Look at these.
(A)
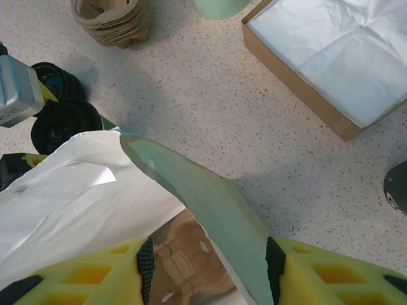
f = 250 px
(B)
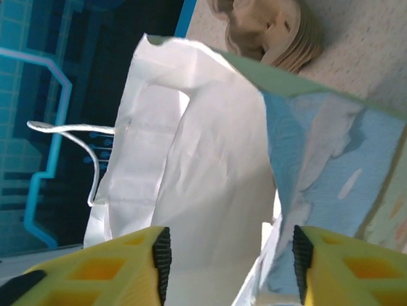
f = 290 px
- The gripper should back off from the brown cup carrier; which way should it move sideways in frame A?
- right
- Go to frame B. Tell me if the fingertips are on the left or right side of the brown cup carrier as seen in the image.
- left
